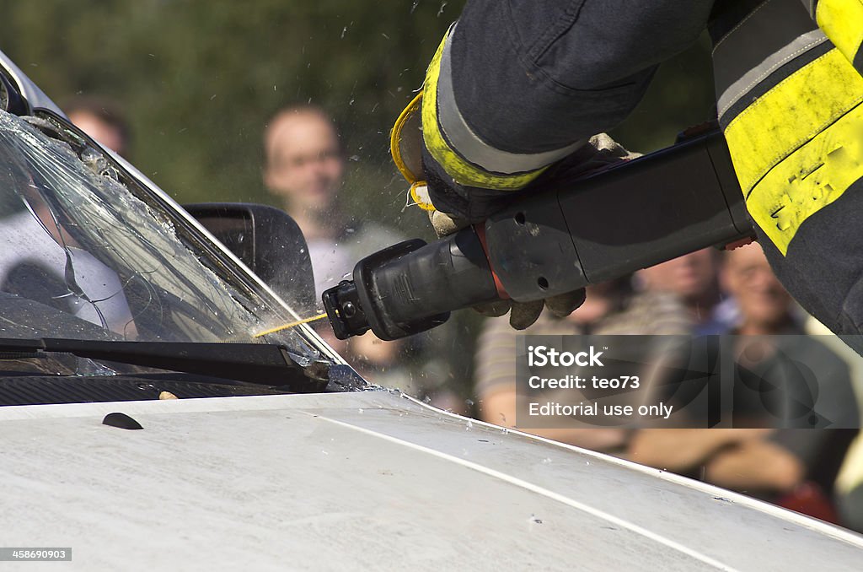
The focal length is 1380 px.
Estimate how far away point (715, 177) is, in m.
1.37
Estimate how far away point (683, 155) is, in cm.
138.9
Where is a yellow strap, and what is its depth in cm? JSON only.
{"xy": [447, 154], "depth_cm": 135.1}
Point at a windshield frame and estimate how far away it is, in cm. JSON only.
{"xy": [190, 231], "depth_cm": 164.5}
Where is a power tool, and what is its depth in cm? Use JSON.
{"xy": [550, 242], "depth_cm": 144.7}
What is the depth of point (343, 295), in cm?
162.8
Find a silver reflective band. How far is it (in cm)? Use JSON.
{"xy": [474, 142], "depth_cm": 131.1}
